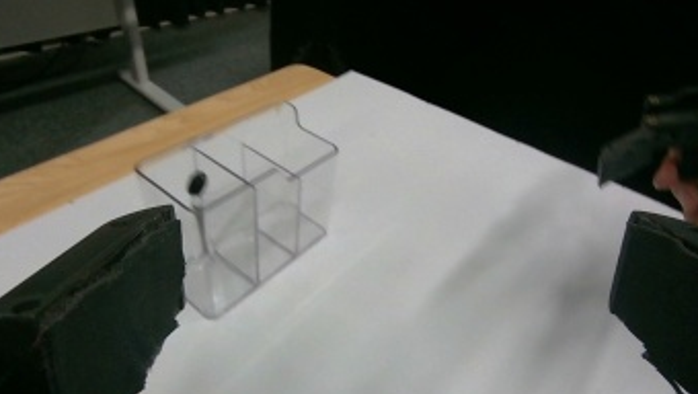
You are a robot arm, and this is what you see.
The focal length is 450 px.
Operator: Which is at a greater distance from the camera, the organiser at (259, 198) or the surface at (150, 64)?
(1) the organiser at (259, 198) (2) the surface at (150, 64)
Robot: 2
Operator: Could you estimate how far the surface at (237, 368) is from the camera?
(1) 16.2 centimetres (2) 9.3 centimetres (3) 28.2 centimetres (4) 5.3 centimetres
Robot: 3
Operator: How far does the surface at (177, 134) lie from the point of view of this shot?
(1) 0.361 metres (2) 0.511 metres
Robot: 2
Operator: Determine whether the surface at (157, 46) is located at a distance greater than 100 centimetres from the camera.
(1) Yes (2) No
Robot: 1
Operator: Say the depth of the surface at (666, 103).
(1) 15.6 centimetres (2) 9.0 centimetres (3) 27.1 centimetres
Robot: 3
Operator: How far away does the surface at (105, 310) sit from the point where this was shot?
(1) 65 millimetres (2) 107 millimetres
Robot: 1
